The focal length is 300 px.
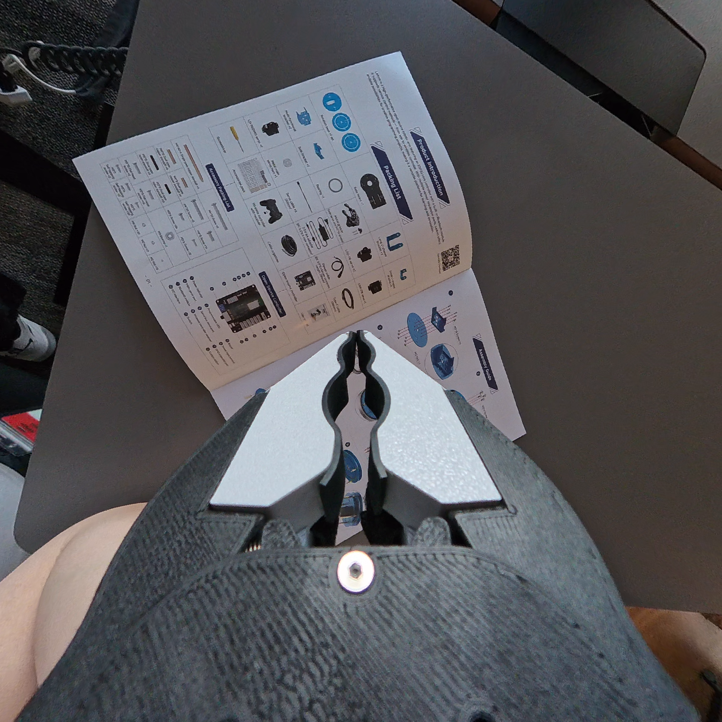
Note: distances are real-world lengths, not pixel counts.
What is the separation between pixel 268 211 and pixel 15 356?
39.66 inches

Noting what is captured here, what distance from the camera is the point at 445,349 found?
1.067 ft

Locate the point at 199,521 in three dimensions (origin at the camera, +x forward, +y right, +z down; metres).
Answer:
(0.061, -0.033, 0.032)

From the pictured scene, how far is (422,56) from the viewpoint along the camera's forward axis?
0.28 metres

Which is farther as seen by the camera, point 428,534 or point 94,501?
point 94,501

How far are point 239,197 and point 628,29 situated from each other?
0.45 m

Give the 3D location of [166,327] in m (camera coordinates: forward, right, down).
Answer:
(0.244, -0.157, -0.027)

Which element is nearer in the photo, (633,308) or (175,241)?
(175,241)

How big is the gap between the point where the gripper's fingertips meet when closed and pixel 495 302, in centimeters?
23.7

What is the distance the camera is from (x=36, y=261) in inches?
32.91

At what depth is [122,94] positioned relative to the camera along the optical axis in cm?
22.9

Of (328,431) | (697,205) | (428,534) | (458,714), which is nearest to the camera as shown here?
(458,714)

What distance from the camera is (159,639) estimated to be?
4.3cm

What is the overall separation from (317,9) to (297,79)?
5.7 centimetres

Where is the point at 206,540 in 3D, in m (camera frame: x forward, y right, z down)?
(0.058, -0.030, 0.035)

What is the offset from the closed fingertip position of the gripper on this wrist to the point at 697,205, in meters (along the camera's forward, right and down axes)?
(0.224, 0.421, -0.181)

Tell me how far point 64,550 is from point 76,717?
11.44 inches

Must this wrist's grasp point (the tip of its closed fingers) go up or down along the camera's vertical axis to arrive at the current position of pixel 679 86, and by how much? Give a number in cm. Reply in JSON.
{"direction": "up", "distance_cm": 29.9}

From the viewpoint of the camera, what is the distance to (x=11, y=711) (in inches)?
7.68

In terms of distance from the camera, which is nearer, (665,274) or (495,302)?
(495,302)

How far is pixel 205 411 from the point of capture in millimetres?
277

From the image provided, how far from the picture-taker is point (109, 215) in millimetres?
232

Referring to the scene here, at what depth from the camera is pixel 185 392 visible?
27.1cm

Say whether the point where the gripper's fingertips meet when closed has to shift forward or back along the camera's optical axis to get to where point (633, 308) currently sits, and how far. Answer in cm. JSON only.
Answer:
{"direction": "forward", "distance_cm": 22.4}

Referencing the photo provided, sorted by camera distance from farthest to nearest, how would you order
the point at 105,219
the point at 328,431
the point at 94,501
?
the point at 94,501
the point at 105,219
the point at 328,431

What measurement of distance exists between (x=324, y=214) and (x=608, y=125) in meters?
0.34

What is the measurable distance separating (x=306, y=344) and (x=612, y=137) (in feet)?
1.33
